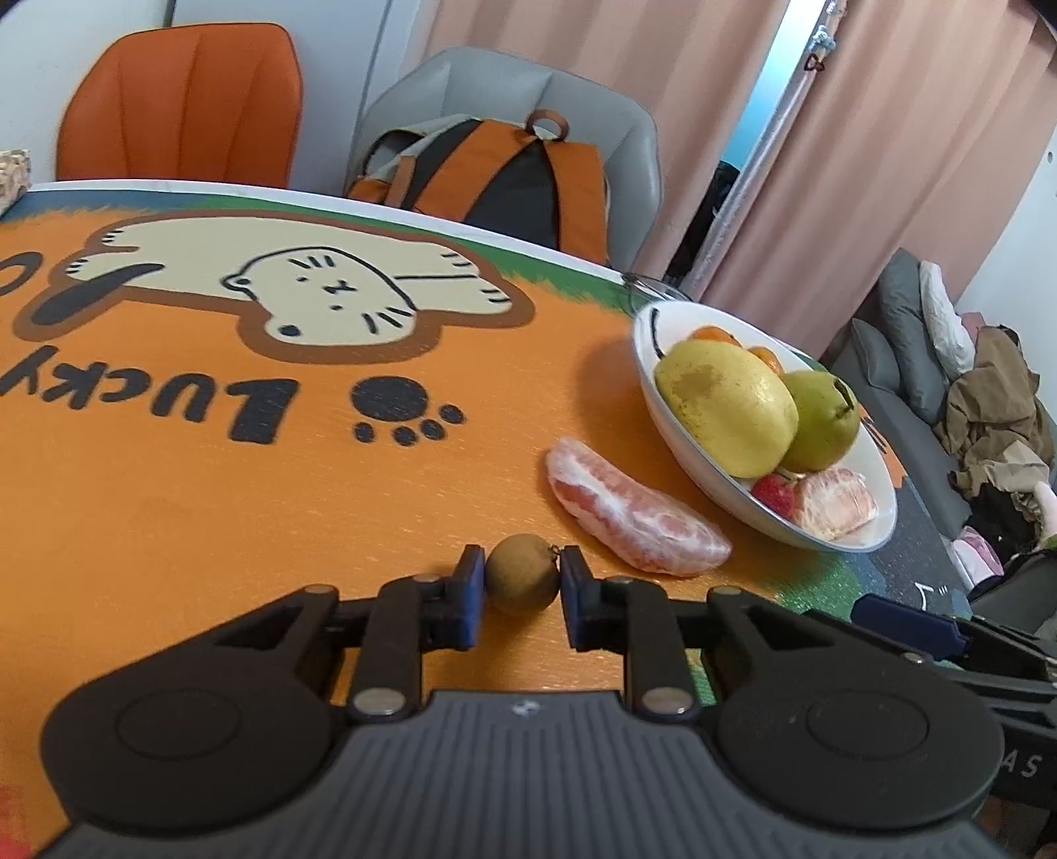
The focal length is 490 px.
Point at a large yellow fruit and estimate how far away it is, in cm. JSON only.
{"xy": [721, 392], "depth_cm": 21.8}
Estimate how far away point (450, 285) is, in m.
0.313
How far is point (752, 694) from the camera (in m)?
0.057
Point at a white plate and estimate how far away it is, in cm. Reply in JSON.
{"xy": [662, 323], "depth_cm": 29.5}
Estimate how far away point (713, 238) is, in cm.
147.7
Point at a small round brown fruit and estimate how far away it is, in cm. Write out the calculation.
Pixel: (519, 567)
Endpoints: (522, 534), (522, 614)
Size in pixels = 614 - 534 = 80 px
Real size: about 2.5 cm
Distance from the camera = focal length * real size / size in pixels = 490 * 2.5 / 80 = 15.3 cm
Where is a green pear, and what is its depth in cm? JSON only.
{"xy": [827, 407], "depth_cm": 22.4}
